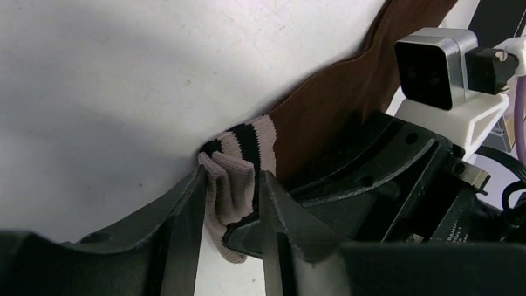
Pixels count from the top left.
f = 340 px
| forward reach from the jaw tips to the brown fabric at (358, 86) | 3.6 inches |
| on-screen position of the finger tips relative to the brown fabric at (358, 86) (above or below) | below |
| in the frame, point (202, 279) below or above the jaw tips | below |
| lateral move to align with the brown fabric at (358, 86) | right: 3.2 inches |
